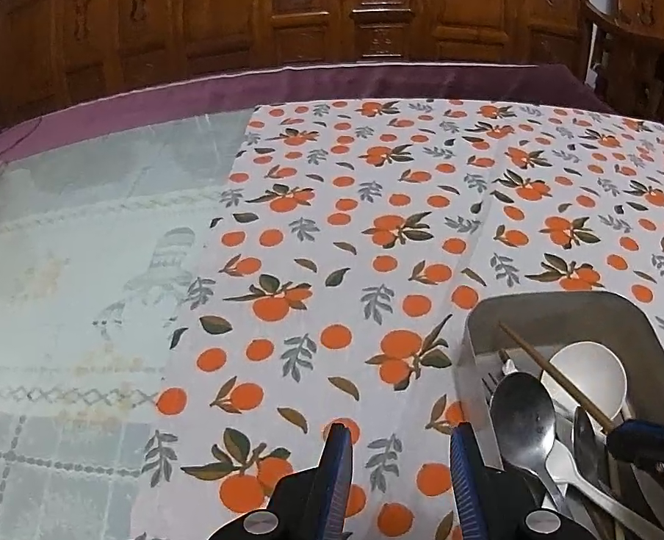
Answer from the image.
**what's the real distance the point at 468,3 to the point at 662,61
I need it in mm. Roughly is fine. Answer in a sentence.**
The point at 468,3 and the point at 662,61 are 561 millimetres apart.

**Is distance camera to the point at 662,61 smaller than 300 millimetres? Answer yes or no.**
No

**How far does the camera sit from the point at 611,359 in mm? Roughly is fine. Answer in a sentence.**
The point at 611,359 sits 236 millimetres from the camera.

**How far does the point at 345,139 lie from the point of view of this shot in mm? Roughly is fine. Answer in a sentence.**
The scene depth at the point at 345,139 is 535 millimetres.

